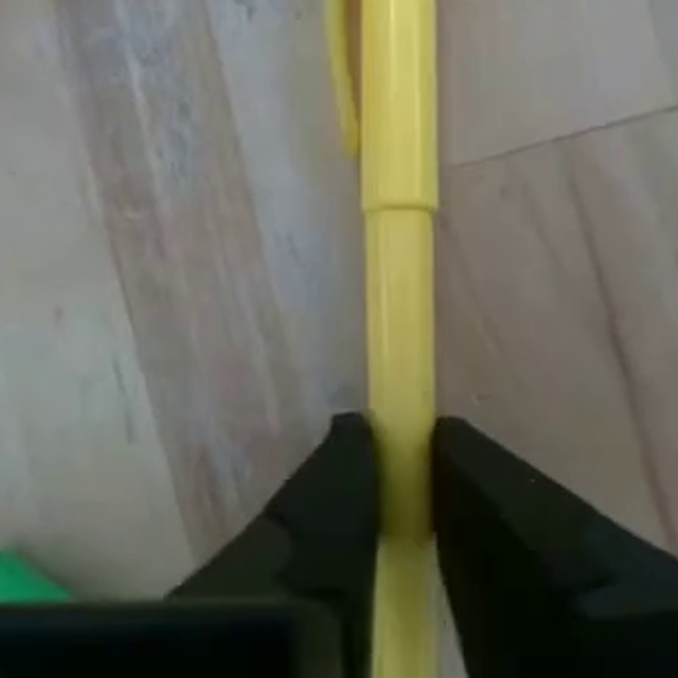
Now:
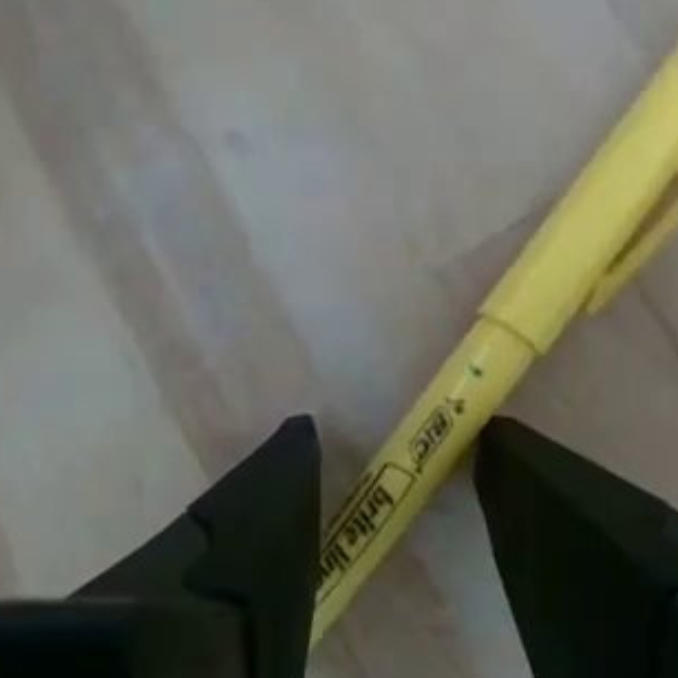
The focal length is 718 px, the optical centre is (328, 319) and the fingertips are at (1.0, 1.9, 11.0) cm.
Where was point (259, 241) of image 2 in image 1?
[239, 103]
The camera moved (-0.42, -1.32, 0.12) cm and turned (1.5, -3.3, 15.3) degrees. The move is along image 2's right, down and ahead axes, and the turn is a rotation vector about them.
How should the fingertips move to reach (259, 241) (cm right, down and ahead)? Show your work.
Match in image 1: (239, 103)
Lens distortion: small
Corrected for the turn = (239, 103) rotated by (-1.5, 3.3, -15.3) degrees = (230, 150)
Shift in y = 150 - 241 = -91 px
Pixels from centre = 150 - 319 = -169 px
Depth = (focal length * move down - pixels from centre * move ahead) / shift = (718 * (-1.32) - (-169) * 0.12) / (-91) = (-947.76 - (-20.28)) / (-91) = -927.48 / (-91) = 10.2 cm
Right of the camera = (x - centre x) * depth / focal length = (259 - 328) * 10.2 / 718 = -1.0 cm
Down from the camera = (y - centre y) * depth / focal length = (241 - 319) * 10.2 / 718 = -1.1 cm
From the fingertips = (right, down, depth) - fingertips = (-1.0, -1.1, 10.2) - (1.0, 1.9, 11.0) = (-2.0, -3.0, -0.8) cm
Would the fingertips close on that exact spot? no
